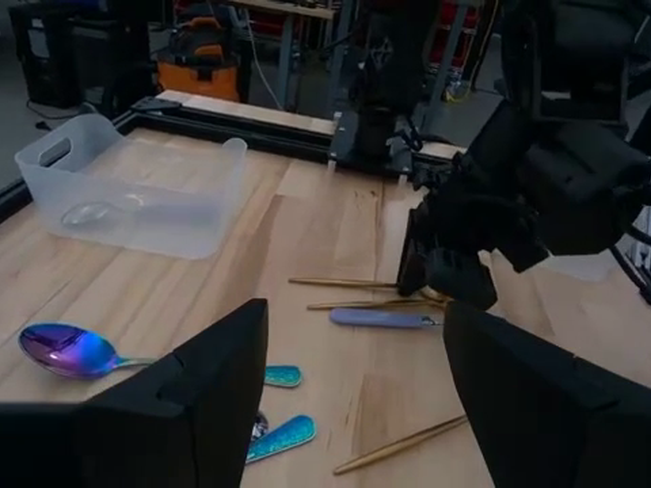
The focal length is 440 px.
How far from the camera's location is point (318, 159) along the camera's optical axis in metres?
0.67

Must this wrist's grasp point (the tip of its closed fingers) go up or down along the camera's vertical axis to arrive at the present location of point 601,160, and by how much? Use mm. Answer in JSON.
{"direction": "up", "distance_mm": 72}

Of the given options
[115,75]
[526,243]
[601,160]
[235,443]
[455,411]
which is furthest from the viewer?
[115,75]

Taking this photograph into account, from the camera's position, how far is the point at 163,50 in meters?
2.54

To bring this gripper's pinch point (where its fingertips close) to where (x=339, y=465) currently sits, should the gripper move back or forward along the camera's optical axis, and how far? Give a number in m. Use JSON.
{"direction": "forward", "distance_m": 0.186}

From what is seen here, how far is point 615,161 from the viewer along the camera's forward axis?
266mm

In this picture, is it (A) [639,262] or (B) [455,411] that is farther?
(A) [639,262]

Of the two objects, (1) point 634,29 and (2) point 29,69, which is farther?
(2) point 29,69

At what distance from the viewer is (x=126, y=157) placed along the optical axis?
1.851 ft

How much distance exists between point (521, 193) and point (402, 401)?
7.24 inches

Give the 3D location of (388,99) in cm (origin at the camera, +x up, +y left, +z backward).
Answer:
(19.1, -8.3, -58.3)

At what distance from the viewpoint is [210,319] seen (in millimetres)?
383

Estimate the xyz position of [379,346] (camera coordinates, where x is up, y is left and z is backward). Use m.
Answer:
(-0.090, -0.047, -0.388)

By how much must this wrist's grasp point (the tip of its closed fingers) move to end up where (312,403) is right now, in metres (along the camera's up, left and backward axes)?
(-0.101, 0.019, -0.222)

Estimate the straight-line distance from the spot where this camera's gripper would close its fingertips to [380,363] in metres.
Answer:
0.28

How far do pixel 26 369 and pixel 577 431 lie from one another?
367 millimetres

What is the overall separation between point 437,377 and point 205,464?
33.4 centimetres

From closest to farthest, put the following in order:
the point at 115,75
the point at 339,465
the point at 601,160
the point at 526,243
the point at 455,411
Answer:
1. the point at 601,160
2. the point at 339,465
3. the point at 455,411
4. the point at 526,243
5. the point at 115,75

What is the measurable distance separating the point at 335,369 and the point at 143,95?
2853 mm

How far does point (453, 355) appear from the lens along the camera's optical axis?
0.10 metres

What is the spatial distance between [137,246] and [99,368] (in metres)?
0.16

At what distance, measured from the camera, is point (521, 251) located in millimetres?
386

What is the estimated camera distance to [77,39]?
253.3cm

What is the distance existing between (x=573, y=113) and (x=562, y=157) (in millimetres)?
31

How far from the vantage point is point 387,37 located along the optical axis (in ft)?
1.75

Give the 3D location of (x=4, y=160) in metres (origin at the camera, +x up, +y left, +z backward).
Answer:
(0.421, 1.621, -2.188)

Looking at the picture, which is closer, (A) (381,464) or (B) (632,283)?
(A) (381,464)
